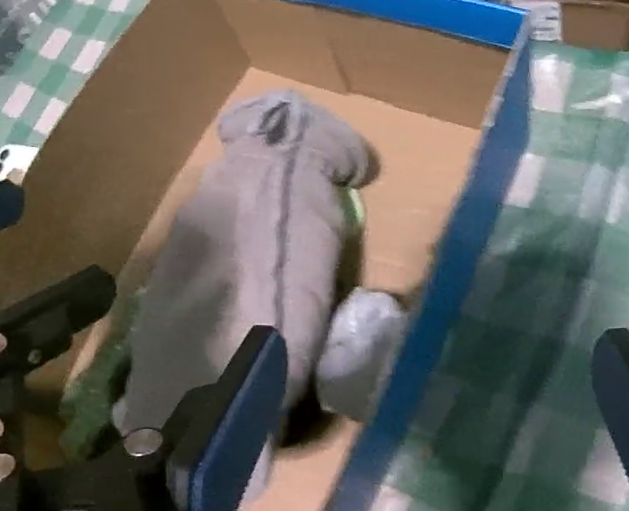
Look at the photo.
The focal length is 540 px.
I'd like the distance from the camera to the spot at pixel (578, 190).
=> Approximately 26.9 centimeters.
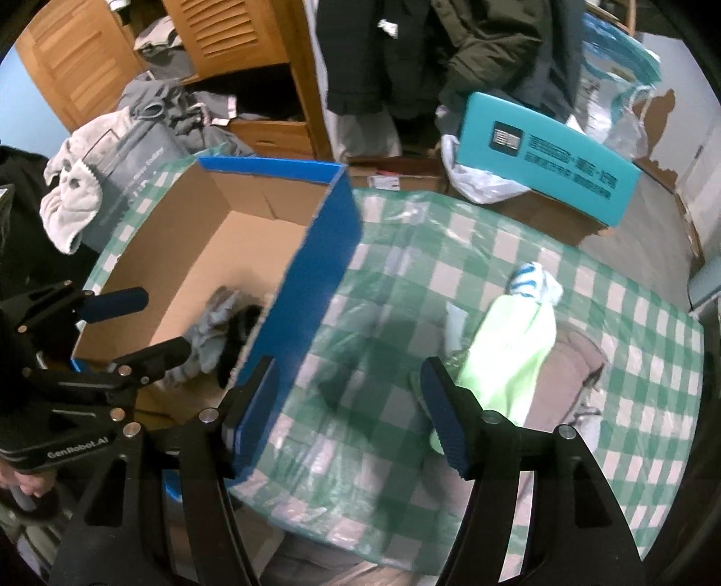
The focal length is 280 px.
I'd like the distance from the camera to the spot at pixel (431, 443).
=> Approximately 21.0 centimeters.
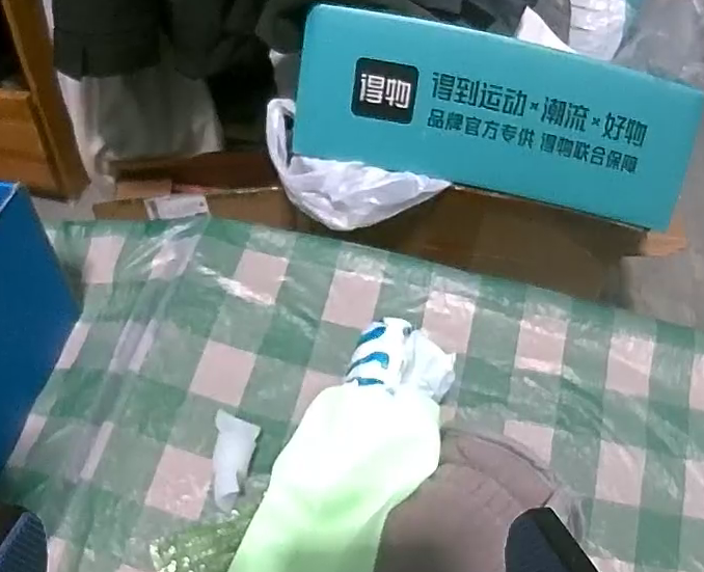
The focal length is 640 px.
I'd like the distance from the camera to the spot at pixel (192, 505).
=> Approximately 30.7 centimeters.
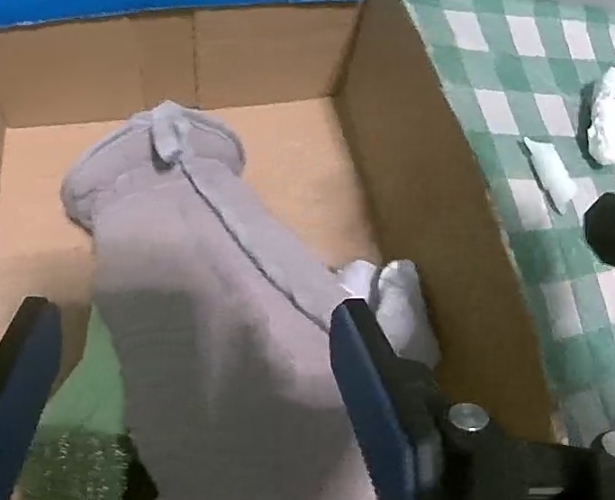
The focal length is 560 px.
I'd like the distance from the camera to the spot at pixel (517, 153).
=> Approximately 34.7 centimeters.
